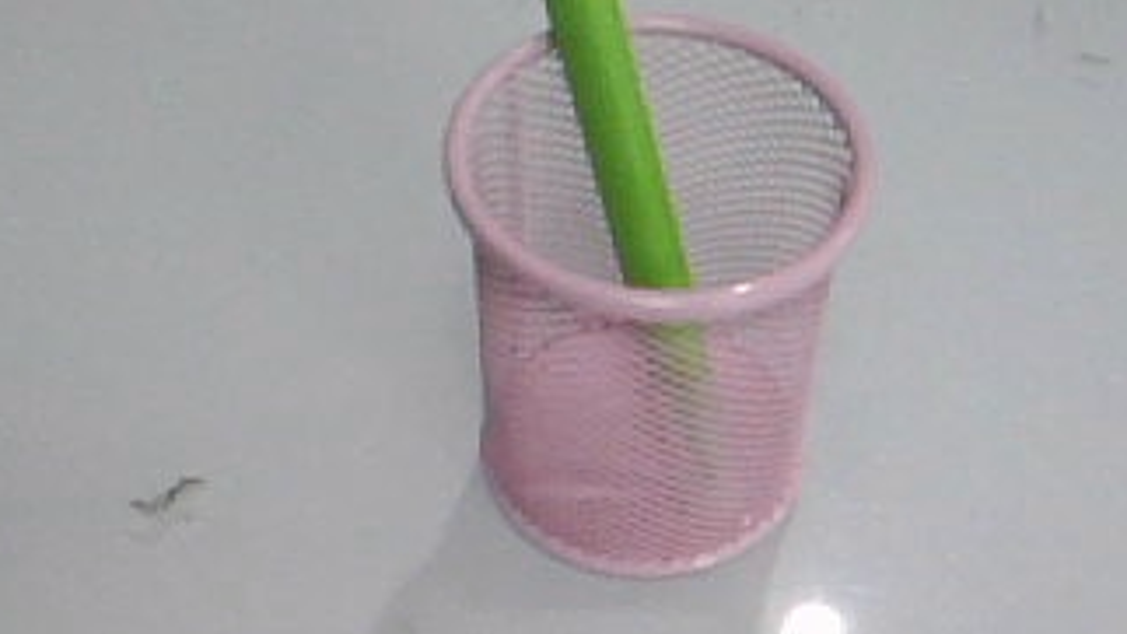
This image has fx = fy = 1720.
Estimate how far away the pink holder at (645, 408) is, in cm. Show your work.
Real size ≈ 7.5 cm
Edge pixels: (480, 318), (831, 274)
Size in the image = √((831 - 480)² + (318 - 274)²) = 354 px
Distance from the camera = focal length · real size / size in the image = 1720 · 7.5 / 354 = 36.4 cm
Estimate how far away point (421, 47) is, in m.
0.517
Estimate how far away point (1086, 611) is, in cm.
41.5
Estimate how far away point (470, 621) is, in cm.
40.4
